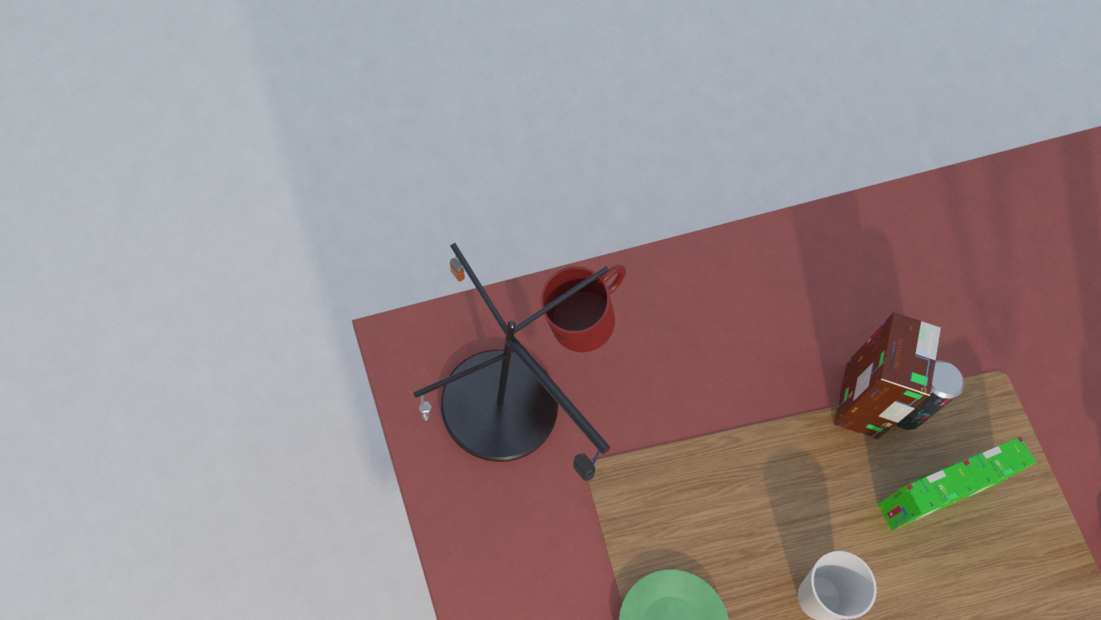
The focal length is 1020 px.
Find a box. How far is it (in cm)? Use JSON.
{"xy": [888, 376], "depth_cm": 127.9}
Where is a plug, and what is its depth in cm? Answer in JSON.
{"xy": [457, 269], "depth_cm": 119.1}
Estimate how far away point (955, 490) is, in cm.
130.4
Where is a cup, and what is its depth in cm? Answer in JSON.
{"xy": [837, 588], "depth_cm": 132.4}
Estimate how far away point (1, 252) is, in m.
2.396
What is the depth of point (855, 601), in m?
1.279
